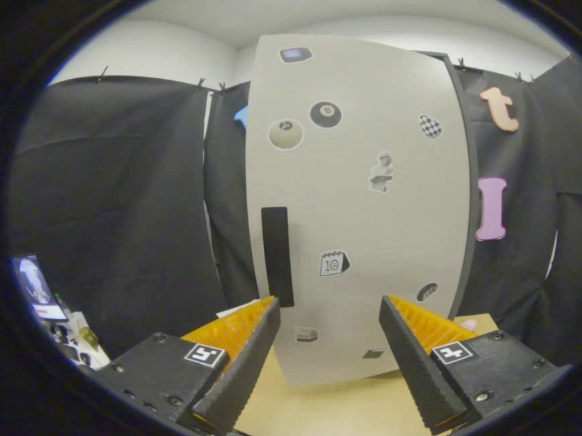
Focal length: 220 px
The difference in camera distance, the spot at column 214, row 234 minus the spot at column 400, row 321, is 107.5 cm.
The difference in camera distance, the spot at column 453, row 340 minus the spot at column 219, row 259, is -113.0 cm.
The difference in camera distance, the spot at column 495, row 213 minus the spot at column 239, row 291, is -58.5 cm.
